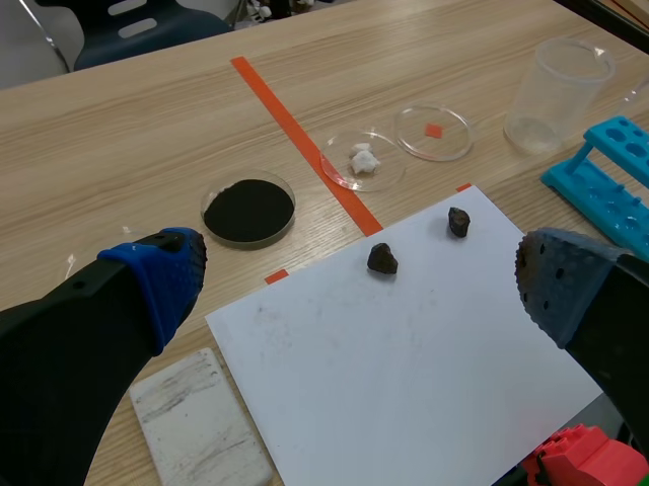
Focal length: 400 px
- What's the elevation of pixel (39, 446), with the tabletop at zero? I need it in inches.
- Approximately 9.1 inches.
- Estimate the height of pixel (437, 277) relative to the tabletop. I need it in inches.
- Approximately 0.0 inches.
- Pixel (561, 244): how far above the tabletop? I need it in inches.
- Approximately 9.2 inches.
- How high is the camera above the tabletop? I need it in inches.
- Approximately 12.0 inches.
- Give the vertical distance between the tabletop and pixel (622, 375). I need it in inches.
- Approximately 9.0 inches.
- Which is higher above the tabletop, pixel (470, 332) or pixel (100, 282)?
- Pixel (100, 282).
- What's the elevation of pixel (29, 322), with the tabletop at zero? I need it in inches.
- Approximately 9.6 inches.
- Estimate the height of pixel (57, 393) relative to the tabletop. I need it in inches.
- Approximately 9.1 inches.
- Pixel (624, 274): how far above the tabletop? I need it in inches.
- Approximately 9.5 inches.
